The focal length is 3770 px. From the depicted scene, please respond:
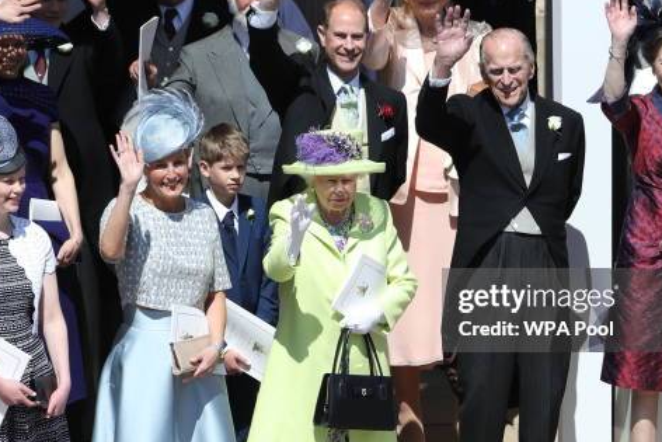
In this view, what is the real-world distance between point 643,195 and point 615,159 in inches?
72.0

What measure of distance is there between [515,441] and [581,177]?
2.46m

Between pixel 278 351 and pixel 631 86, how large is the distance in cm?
259

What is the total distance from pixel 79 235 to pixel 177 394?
1262mm

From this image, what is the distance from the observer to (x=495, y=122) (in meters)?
14.9

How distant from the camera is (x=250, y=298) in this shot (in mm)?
14988

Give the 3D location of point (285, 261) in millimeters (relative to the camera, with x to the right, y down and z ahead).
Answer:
(-165, 147, 13690)

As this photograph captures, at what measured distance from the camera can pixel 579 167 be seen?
15.1 m

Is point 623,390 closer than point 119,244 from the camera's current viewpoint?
No

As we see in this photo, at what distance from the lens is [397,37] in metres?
16.6

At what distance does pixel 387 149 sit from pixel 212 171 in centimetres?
107

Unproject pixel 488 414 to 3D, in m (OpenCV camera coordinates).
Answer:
(0.62, 0.76, 14.73)

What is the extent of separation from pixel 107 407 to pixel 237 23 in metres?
2.81

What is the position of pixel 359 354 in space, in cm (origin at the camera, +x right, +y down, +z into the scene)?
(11, 50, 1410)

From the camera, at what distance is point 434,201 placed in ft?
54.4

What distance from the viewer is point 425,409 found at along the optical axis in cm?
1855

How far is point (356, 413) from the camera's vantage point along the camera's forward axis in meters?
13.8

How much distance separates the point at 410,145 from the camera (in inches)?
649

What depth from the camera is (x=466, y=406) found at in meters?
14.8
